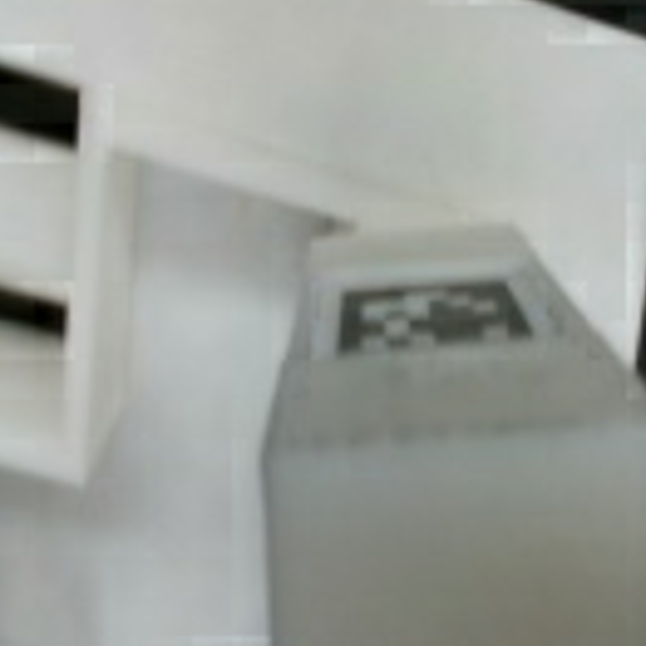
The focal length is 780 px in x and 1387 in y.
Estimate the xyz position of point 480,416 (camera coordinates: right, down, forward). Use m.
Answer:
(0.013, 0.004, 0.063)

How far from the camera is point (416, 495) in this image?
0.061 m

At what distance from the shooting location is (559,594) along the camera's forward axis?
0.202 ft

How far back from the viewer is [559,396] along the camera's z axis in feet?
0.210

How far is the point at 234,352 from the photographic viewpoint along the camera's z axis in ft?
0.510

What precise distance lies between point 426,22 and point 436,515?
2.75 inches

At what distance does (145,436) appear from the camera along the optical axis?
0.518 feet

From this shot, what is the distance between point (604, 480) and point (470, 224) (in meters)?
0.067

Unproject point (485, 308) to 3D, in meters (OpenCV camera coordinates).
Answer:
(0.017, -0.001, 0.082)

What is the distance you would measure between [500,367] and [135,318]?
10.0cm

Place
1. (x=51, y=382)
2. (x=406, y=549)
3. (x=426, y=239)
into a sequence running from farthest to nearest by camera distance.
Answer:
(x=51, y=382), (x=426, y=239), (x=406, y=549)

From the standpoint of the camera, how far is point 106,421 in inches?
5.63

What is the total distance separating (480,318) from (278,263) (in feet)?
0.254

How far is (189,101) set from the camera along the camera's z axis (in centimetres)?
12.3

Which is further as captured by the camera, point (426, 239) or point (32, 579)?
point (32, 579)

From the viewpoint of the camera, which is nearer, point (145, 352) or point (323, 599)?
point (323, 599)

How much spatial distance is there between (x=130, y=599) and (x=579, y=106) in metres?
0.103

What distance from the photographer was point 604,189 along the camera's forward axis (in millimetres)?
124

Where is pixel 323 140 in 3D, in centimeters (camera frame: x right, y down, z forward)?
(0.0, -1.6, 12.4)

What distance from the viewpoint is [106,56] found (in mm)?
122

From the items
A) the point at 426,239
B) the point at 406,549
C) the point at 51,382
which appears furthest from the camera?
the point at 51,382

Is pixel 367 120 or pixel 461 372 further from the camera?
pixel 367 120

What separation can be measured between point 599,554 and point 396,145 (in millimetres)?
69
